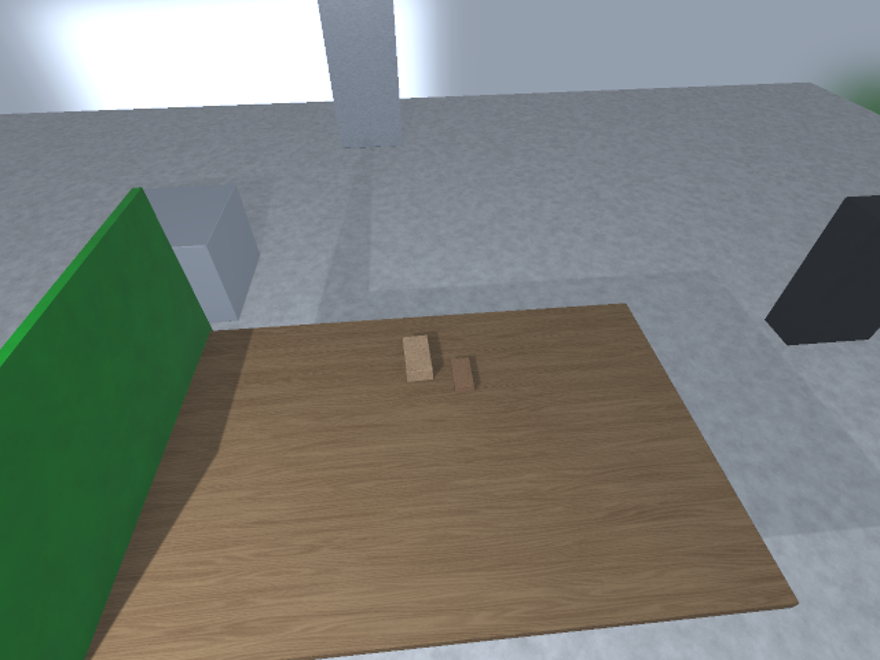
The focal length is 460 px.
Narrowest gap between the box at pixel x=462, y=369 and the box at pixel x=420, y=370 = 4.9 cm
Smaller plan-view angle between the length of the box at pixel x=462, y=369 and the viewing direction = 5°
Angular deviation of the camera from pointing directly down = 46°
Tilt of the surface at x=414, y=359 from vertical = 90°
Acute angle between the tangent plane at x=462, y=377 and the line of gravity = 89°
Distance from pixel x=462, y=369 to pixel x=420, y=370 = 10.8 cm
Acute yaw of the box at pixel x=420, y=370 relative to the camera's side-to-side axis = 82°
